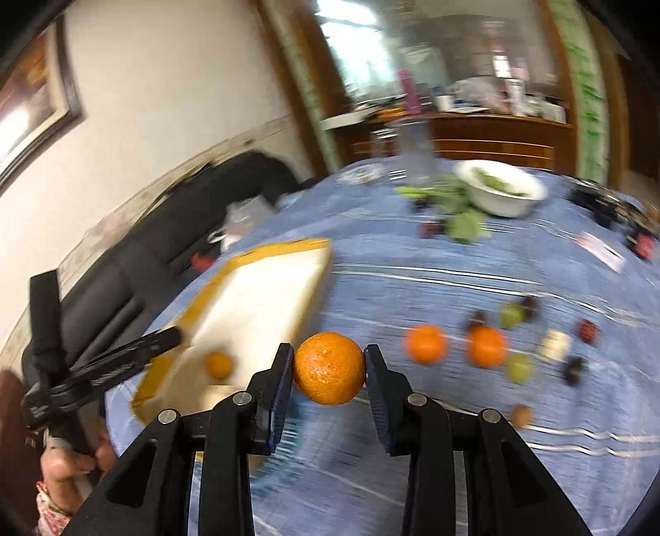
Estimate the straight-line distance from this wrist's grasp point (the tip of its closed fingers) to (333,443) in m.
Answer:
0.103

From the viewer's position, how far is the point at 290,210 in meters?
0.556

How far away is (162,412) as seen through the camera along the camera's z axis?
6.4 cm

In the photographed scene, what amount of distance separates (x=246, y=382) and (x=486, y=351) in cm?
23.1

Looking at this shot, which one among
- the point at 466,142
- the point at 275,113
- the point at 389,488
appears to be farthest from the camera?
the point at 275,113

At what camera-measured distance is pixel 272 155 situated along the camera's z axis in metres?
1.497

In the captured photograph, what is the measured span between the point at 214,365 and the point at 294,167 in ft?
5.414

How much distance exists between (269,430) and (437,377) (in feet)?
0.559

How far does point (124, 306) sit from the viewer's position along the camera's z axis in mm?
799

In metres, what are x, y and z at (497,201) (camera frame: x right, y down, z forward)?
(0.250, -0.120, 0.292)

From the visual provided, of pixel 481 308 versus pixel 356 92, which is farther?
pixel 356 92

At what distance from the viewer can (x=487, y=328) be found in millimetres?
178

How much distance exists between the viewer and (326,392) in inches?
3.96

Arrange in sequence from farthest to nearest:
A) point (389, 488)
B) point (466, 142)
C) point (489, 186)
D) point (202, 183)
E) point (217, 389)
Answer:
point (202, 183)
point (466, 142)
point (489, 186)
point (217, 389)
point (389, 488)

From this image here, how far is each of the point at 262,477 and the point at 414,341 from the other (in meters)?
0.175

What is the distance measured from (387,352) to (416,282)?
98mm

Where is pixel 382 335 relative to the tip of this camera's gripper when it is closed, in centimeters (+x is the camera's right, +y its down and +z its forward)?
(5.5, 1.5, 11.6)

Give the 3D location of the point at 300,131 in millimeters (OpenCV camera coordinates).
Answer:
(-156, -934, 1344)

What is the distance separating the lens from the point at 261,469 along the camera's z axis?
0.554 ft

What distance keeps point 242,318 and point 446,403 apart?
0.268 metres

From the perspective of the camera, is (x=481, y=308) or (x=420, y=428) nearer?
(x=420, y=428)

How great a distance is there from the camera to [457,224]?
1.101ft

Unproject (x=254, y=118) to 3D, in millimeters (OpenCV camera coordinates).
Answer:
(-457, -1073, 1334)

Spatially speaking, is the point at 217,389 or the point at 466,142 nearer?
the point at 217,389

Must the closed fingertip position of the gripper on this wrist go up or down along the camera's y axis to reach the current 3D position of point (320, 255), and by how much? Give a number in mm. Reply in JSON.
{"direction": "up", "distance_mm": 76}

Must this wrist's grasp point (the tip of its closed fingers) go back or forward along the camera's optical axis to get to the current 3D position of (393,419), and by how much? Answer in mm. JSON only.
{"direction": "back", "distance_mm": 58}

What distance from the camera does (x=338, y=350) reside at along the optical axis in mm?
107
